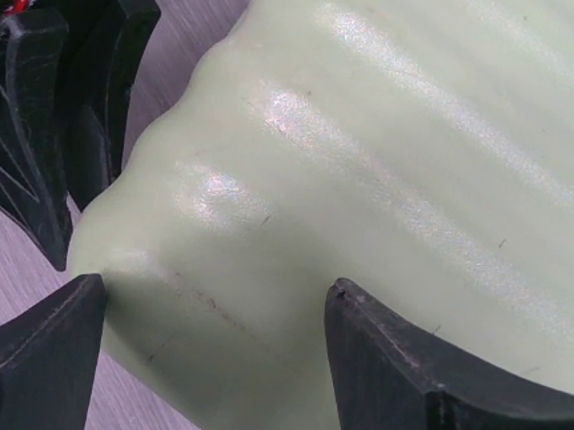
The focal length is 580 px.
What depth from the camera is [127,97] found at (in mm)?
260

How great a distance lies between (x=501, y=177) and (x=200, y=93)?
8.8 cm

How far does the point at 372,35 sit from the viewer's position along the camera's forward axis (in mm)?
166

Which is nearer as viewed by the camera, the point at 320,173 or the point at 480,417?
the point at 480,417

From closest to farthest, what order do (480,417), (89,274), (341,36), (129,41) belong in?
(480,417), (89,274), (341,36), (129,41)

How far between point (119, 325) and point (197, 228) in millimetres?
34

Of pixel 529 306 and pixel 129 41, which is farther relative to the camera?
pixel 129 41

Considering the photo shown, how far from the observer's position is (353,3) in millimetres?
168

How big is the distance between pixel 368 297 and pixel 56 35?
6.01 inches

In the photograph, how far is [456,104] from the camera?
16.7 centimetres

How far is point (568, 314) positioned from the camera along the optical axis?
0.165 meters

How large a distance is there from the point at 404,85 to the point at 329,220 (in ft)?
0.144

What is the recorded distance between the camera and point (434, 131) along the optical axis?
0.165m

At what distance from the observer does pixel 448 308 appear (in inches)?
6.23

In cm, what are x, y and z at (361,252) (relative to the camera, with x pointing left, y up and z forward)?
(-1.9, -1.0, 15.6)

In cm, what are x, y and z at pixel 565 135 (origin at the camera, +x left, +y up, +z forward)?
(-7.8, 2.3, 17.2)

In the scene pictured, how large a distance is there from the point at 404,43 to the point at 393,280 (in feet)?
0.219

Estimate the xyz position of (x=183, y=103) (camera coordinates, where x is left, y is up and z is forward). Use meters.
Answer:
(0.031, 0.033, 0.168)

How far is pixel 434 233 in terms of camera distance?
16.0 cm

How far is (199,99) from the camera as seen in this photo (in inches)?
6.51

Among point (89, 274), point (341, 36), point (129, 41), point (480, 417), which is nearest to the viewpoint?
point (480, 417)

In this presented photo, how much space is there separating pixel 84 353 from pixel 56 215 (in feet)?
0.446

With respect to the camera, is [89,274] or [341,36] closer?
[89,274]
